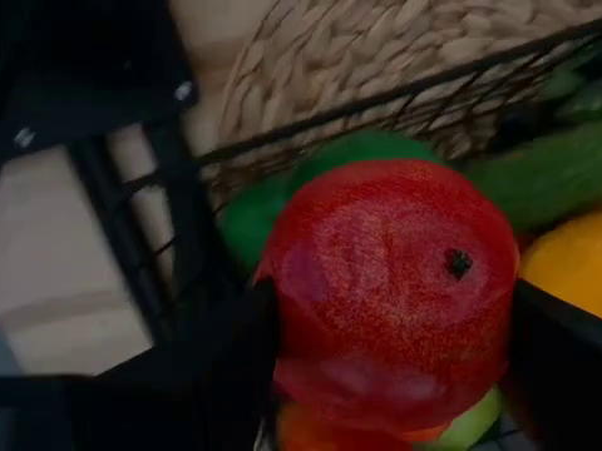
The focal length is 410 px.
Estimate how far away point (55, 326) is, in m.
0.32
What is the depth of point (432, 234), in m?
0.09
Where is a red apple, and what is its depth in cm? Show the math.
Pixel: (390, 288)
Edges: (280, 305), (509, 305)
Apparent size = 509 − 280 = 229 px
Actual size ≈ 5.4 cm
Depth = focal length × actual size / apparent size = 410 × 5.4 / 229 = 9.7 cm
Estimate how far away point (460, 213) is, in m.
0.10
